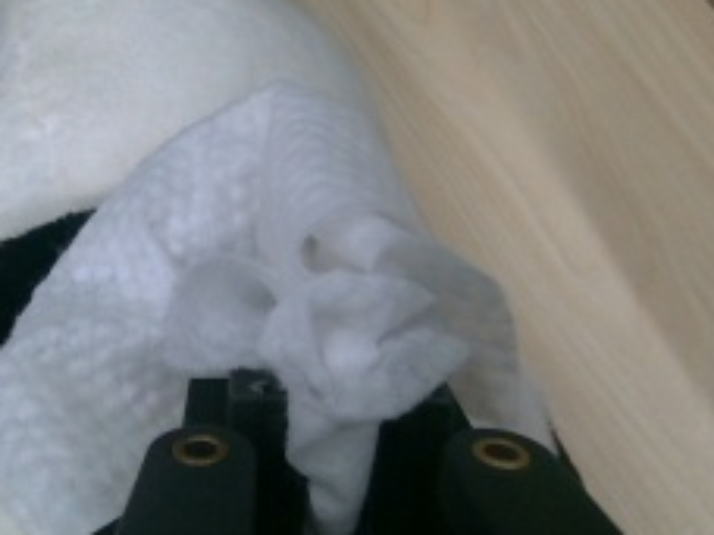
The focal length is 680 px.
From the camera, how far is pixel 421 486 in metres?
0.08

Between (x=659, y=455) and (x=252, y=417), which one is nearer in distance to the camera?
(x=252, y=417)

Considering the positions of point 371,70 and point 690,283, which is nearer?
point 690,283

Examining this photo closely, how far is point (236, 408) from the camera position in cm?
7.8

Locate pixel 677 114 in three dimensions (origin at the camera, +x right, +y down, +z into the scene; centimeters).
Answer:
(10.9, -5.3, 26.0)

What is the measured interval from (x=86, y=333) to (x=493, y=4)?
0.760 feet

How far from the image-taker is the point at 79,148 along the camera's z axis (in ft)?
0.46

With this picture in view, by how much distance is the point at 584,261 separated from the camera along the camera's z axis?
0.24m

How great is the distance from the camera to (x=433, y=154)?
0.25 m

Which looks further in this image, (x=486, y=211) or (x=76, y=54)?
(x=486, y=211)

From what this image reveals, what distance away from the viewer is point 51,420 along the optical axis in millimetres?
91

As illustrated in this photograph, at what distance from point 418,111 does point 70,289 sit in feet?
0.59

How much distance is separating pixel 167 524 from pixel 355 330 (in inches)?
1.32

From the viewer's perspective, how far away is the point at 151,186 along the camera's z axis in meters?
0.11

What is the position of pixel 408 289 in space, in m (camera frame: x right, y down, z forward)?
(0.006, 0.003, 0.087)

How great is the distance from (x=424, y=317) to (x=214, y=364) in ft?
0.09

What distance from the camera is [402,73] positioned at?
0.27 meters
